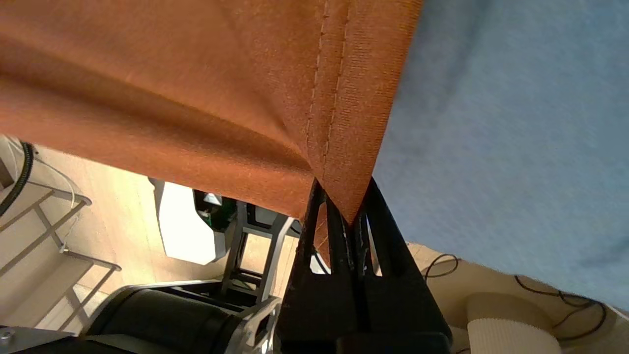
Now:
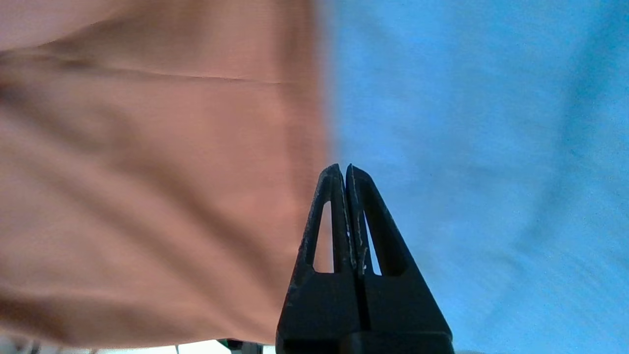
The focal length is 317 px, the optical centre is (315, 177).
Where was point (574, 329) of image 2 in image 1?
out of view
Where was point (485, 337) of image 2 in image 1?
[598, 235]
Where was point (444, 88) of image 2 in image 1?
out of view
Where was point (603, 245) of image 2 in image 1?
out of view
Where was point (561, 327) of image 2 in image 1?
out of view
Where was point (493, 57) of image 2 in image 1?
out of view
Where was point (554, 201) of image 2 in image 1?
out of view
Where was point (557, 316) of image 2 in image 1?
out of view
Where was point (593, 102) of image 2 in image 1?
out of view
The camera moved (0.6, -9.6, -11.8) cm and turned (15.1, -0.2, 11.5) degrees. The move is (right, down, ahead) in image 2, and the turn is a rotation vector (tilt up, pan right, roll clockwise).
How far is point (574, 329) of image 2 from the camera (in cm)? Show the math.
In image 1: out of view, so can't triangulate
Depth by eye ~ 24.7 cm
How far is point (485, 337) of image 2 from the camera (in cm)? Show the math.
In image 1: (598, 235)
Lens distortion: small
With the camera's turn undone = (598, 235) rotated by (-15.1, 0.2, -11.5) degrees = (633, 263)
Shift in x = 633 - 485 = 148 px
Pixels from centre = 633 - 315 = 318 px
Depth = (focal length * move right - pixels from centre * move ahead) / shift = (317 * 0.6 - 318 * (-11.8)) / 148 = (190.2 - (-3752.4)) / 148 = 3942.6 / 148 = 26.6 cm
